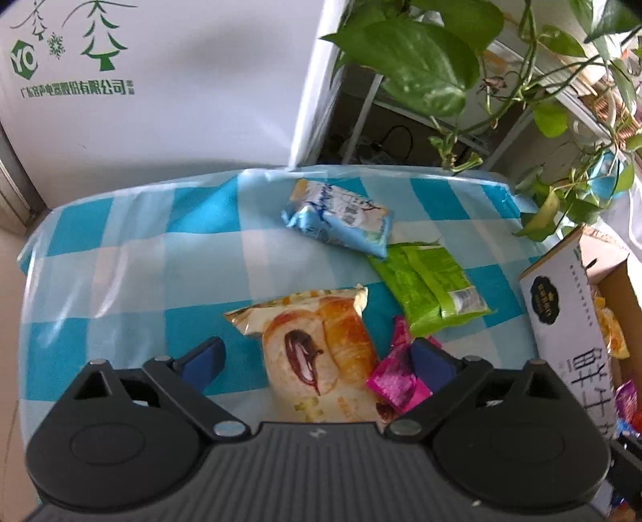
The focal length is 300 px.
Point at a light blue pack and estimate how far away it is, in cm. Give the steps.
Location: (339, 223)
Endpoints: (289, 200), (390, 234)
Apparent size = √((390 - 289)² + (234 - 200)²) = 107 px
Real size ≈ 7.7 cm
Depth = focal length · real size / apparent size = 300 · 7.7 / 107 = 21.6 cm
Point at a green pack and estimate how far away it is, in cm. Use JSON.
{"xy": [429, 289], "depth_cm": 17.9}
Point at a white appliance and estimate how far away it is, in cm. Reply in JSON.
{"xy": [160, 80], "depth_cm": 18.0}
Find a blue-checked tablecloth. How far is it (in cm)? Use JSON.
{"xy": [120, 281], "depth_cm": 16.6}
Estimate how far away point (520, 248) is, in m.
0.270
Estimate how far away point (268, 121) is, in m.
0.207
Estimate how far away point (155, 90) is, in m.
0.189
